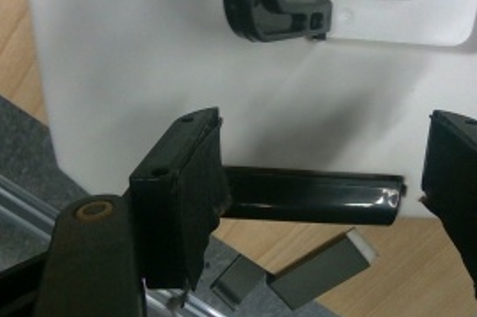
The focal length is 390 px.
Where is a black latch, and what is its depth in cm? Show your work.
Position in the image: (312, 195)
Edge pixels: (313, 223), (316, 171)
Size in the image = √((316 - 313)² + (223 - 171)²) = 52 px
Actual size ≈ 1.9 cm
Depth = focal length · actual size / size in the image = 390 · 1.9 / 52 = 14.2 cm
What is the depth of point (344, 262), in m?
0.17
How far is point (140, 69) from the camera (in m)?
0.12
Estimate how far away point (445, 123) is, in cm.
9.4
